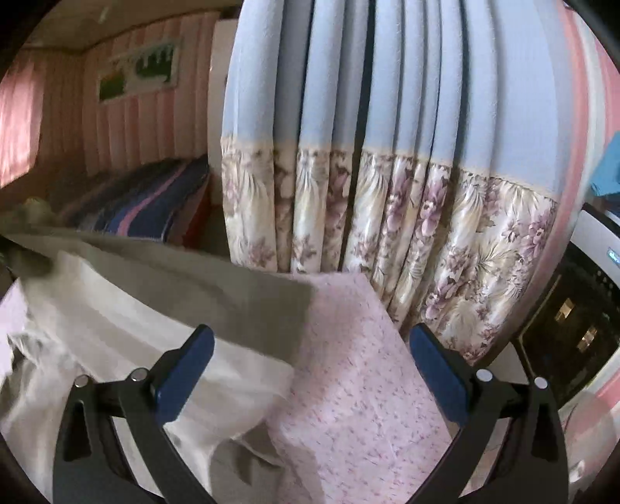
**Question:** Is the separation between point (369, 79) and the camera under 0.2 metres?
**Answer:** No.

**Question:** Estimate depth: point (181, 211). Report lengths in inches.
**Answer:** 51

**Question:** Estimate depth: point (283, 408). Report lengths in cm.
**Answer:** 22

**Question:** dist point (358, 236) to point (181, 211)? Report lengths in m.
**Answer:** 1.24

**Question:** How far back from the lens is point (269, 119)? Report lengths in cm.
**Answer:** 29

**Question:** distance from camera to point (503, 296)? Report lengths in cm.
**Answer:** 43

